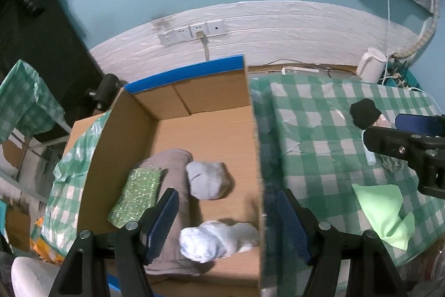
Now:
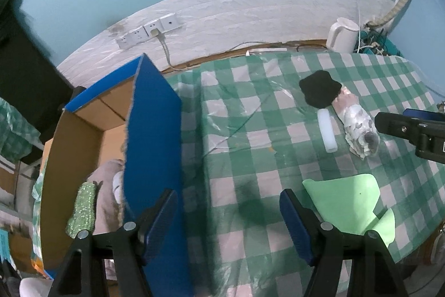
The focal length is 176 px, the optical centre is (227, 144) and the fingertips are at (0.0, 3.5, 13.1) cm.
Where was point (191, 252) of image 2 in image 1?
[265, 242]
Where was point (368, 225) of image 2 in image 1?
[394, 224]
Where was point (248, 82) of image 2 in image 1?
[310, 99]
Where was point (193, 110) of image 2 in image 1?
[264, 115]
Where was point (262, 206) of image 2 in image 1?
[324, 202]
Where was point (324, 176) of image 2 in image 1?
[365, 182]
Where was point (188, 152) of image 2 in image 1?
[265, 151]
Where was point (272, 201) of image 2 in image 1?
[331, 199]
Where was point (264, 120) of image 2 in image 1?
[324, 133]
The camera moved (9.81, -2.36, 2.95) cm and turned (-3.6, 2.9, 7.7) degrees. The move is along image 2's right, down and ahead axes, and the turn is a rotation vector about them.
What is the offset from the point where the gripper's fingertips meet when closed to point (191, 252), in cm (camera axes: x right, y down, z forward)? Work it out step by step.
Match in image 1: (265, 242)
Lens distortion: too large to triangulate
Depth ≈ 18.2 cm
Right of the camera ≈ -4.3 cm
Down from the camera ≈ 13.2 cm
Offset = (right, down, depth) - fingertips = (-4.3, 13.2, 18.2) - (0.0, 3.5, 13.1) = (-4.3, 9.7, 5.1) cm
Would the fingertips close on that exact spot? no
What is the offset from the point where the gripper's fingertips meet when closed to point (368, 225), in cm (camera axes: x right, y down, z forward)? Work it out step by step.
Match in image 1: (394, 224)
Lens distortion: too large to triangulate
Depth ≈ 15.8 cm
Right of the camera ≈ 18.8 cm
Down from the camera ≈ 10.8 cm
Offset = (right, down, depth) - fingertips = (18.8, 10.8, 15.8) - (0.0, 3.5, 13.1) = (18.8, 7.3, 2.7) cm
Would the fingertips close on that exact spot? no
